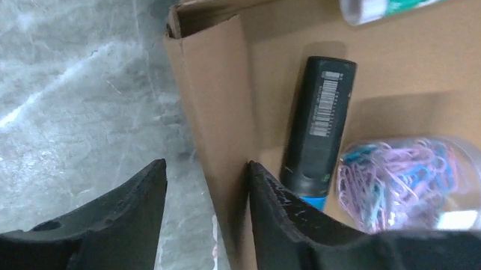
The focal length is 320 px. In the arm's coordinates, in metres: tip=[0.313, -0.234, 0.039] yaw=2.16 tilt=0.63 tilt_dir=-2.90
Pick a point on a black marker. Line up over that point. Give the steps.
Black marker: pixel (330, 72)
Where the gripper would land: (207, 167)
Gap right in the picture ≈ 0.062 m
Gap up in the picture ≈ 0.041 m
Picture right, in the arm's axes = (cos(yaw), sin(yaw)) = (cos(2.16), sin(2.16)) = (-0.556, 0.831)
Picture up, in the arm's axes = (-sin(yaw), cos(yaw)) = (-0.831, -0.556)
Move = gap right · picture right + gap up · picture up = 0.062 · (-0.556, 0.831) + 0.041 · (-0.831, -0.556) = (-0.069, 0.029) m
Goal = tip + move = (0.313, -0.234) + (-0.069, 0.029) = (0.244, -0.205) m
Distance to move = √((-0.069)² + 0.029²) = 0.075 m
Lined up to begin with (within 0.02 m)? 0.075 ≥ 0.02, so no
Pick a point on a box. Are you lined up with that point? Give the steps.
Box: pixel (444, 56)
Where the gripper would land: (207, 167)
Gap right in the picture ≈ 0.140 m
Gap up in the picture ≈ 0.048 m
Picture right, in the arm's axes = (cos(yaw), sin(yaw)) = (cos(2.16), sin(2.16)) = (-0.556, 0.831)
Picture up, in the arm's axes = (-sin(yaw), cos(yaw)) = (-0.831, -0.556)
Move = gap right · picture right + gap up · picture up = 0.140 · (-0.556, 0.831) + 0.048 · (-0.831, -0.556) = (-0.118, 0.090) m
Goal = tip + move = (0.313, -0.234) + (-0.118, 0.090) = (0.195, -0.144) m
Distance to move = √((-0.118)² + 0.090²) = 0.148 m
Lined up (within 0.02 m)? 0.148 ≥ 0.02, so no
